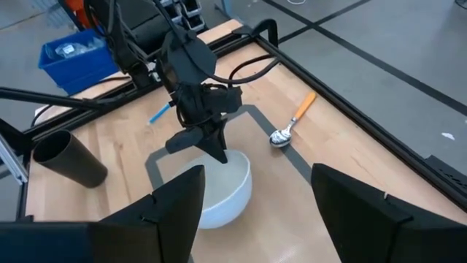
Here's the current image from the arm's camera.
Q: Suppose the robot spins its wrist half a turn around the camera's viewing axis. Would the black cup then appear right or left of the orange handle?
A: right
Q: Pulling a blind down over this picture from the top, which disappears first: the orange handle or the black cup?
A: the orange handle
Q: Turn this photo 90° to the right: does the orange handle end up above or below the black cup?
A: below
Q: Sorting the orange handle and the black cup by pixel row counted from the top, smallest first, which ends up first in the list: the orange handle or the black cup?
A: the orange handle
